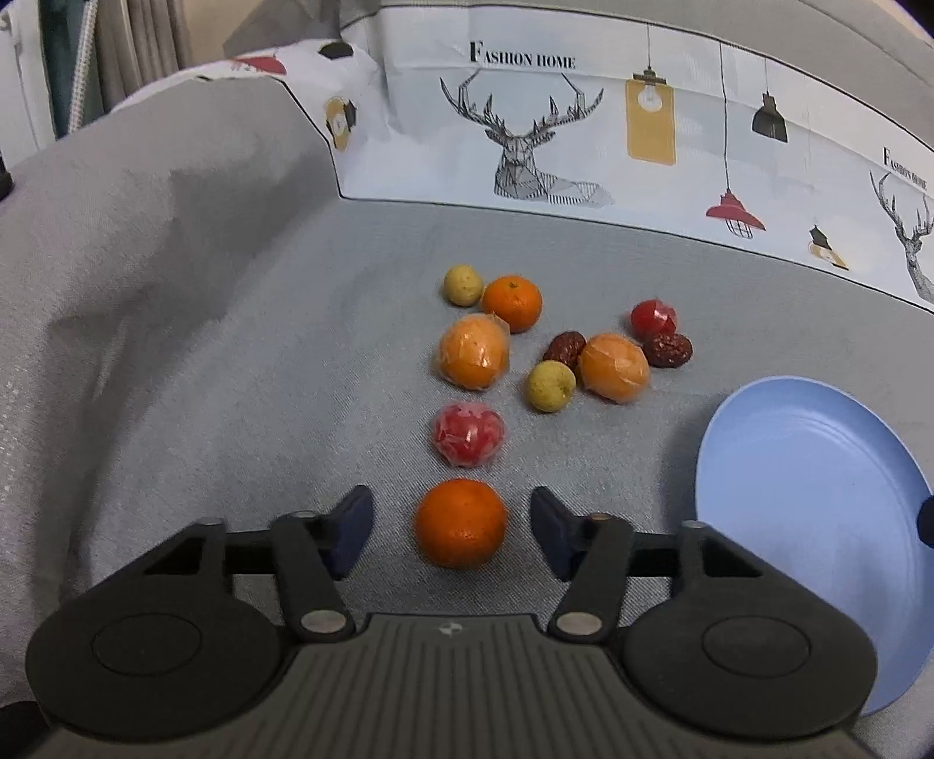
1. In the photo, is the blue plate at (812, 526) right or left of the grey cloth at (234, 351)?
Right
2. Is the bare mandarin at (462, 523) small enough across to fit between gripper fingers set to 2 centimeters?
No
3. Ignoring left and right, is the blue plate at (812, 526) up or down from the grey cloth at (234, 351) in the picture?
Down
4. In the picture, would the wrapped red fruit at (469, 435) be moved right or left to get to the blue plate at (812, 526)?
Right
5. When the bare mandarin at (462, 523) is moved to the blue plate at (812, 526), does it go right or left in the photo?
Right
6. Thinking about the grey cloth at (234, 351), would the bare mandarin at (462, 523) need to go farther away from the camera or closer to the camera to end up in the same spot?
Farther
